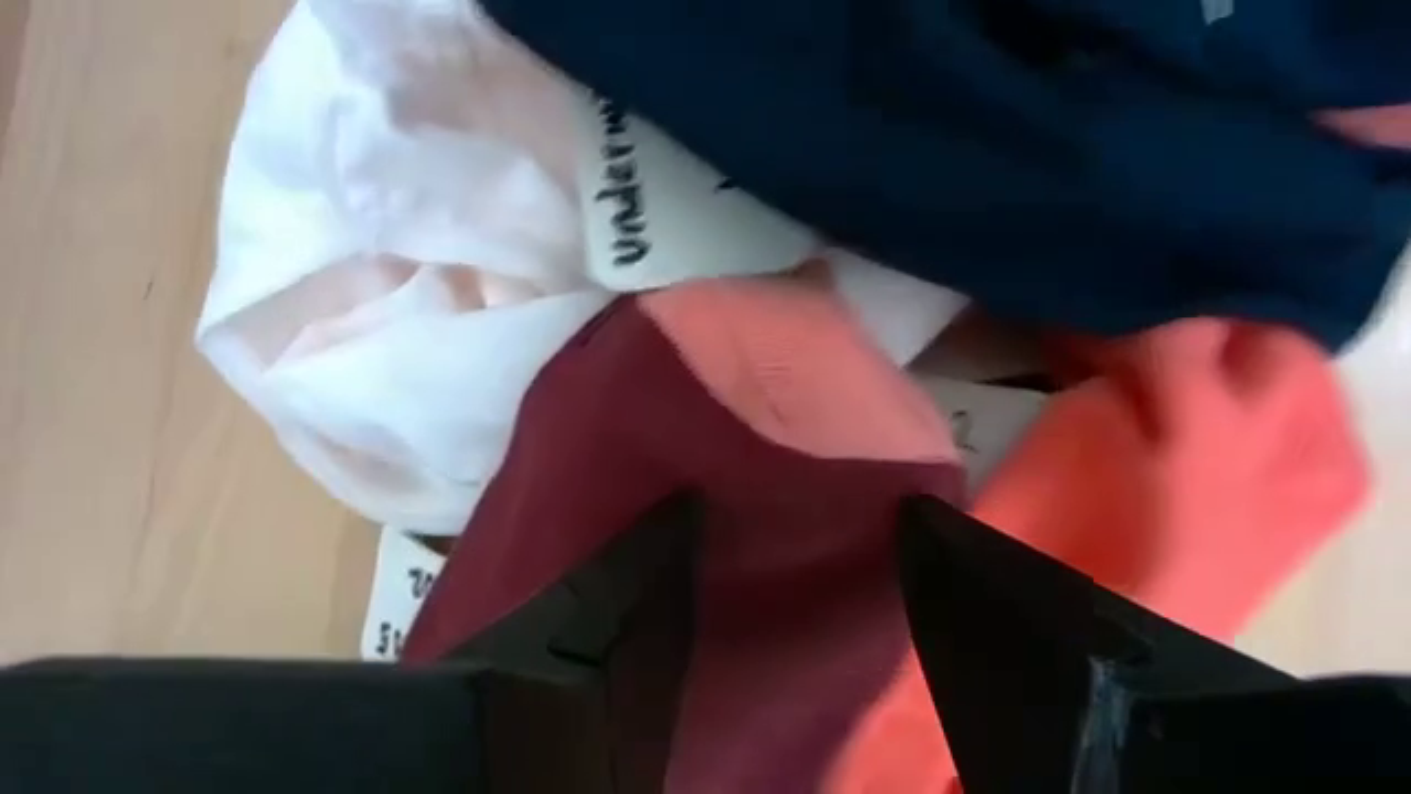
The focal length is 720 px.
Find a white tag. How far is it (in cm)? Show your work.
Location: (677, 228)
Edges: (618, 289), (702, 162)
Size in the image = sqrt((702 - 618)**2 + (289 - 162)**2) = 152 px
Real size ~ 2.2 cm
Distance from the camera = focal length * real size / size in the image = 720 * 2.2 / 152 = 10.4 cm
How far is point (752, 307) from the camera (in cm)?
10.4
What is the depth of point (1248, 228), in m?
0.115
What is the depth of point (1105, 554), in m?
0.117
